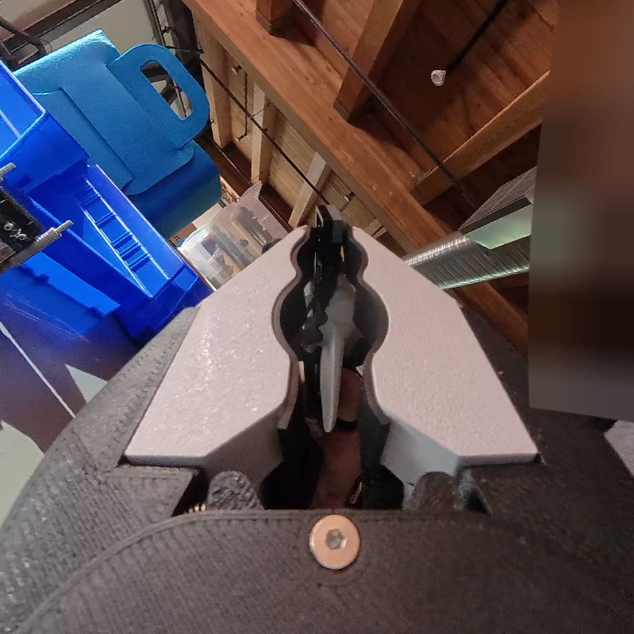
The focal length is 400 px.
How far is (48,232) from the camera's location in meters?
0.23

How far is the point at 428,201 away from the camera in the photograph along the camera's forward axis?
13.120 feet

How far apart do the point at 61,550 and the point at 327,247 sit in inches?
4.05

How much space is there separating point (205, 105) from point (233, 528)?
762 mm

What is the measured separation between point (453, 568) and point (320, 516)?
17mm

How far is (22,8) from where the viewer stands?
380.0cm

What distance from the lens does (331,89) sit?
4033 mm

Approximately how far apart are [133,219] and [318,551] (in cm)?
53.0

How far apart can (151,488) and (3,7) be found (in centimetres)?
558.7

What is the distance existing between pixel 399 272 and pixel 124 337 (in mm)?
432

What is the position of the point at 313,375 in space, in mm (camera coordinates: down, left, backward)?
(30, 1, -226)

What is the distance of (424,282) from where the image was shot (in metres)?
0.10

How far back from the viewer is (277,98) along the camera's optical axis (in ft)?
13.32

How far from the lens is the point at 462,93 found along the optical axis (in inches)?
118.72

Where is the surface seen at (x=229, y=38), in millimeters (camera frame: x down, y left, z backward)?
(-2915, 897, -3875)

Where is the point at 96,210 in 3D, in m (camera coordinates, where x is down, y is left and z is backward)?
(-0.141, 0.283, -0.517)

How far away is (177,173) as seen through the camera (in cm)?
68.7

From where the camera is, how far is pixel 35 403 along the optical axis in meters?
0.22
